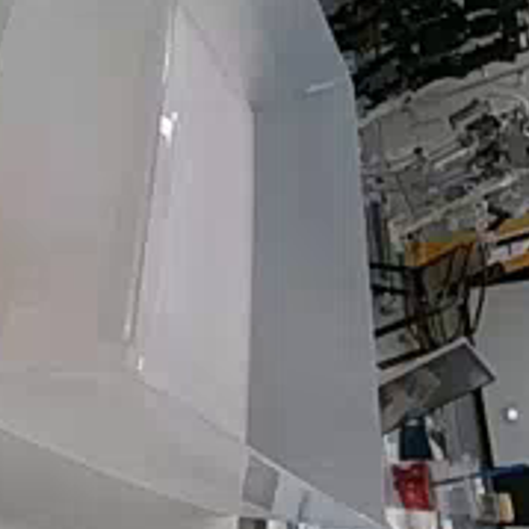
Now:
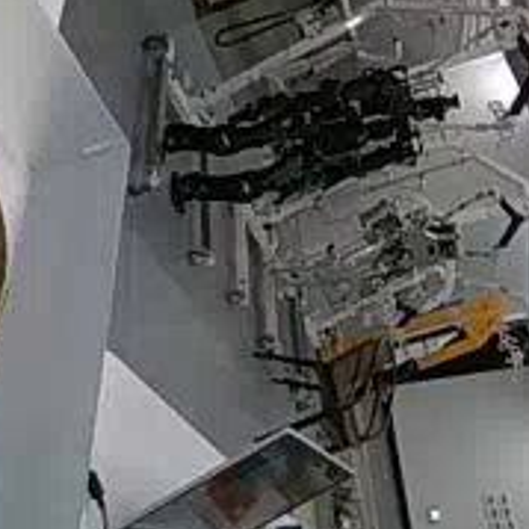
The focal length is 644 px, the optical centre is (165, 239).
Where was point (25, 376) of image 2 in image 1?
[292, 301]
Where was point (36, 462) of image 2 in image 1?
[322, 374]
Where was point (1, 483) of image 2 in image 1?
[292, 391]
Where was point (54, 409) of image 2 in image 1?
[329, 329]
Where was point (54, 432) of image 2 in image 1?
[334, 350]
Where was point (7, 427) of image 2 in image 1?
[285, 344]
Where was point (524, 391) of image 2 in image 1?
out of view
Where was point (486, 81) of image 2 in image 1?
out of view
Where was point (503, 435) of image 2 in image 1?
out of view
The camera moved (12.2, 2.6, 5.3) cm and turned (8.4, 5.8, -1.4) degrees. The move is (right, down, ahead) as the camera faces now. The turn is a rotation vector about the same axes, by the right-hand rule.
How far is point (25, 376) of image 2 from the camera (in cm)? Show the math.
Same point in image 1: (292, 301)
Lens distortion: small
With the camera's turn undone = (292, 301) rotated by (-8.4, -5.8, 1.4) degrees = (225, 399)
Shift in x = 225 - 25 = 200 px
Pixels from centre = 225 - 165 = 60 px
Depth = (focal length * move right - pixels from centre * move ahead) / shift = (644 * 12.2 - 60 * 5.3) / 200 = (7856.8 - 318) / 200 = 7538.8 / 200 = 37.7 cm
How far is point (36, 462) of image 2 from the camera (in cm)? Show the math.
Same point in image 1: (322, 374)
Lens distortion: small
With the camera's turn undone = (322, 374) rotated by (-8.4, -5.8, 1.4) degrees = (255, 476)
Shift in x = 255 - 36 = 219 px
Pixels from centre = 255 - 165 = 90 px
Depth = (focal length * move right - pixels from centre * move ahead) / shift = (644 * 12.2 - 90 * 5.3) / 219 = (7856.8 - 477) / 219 = 7379.8 / 219 = 33.7 cm
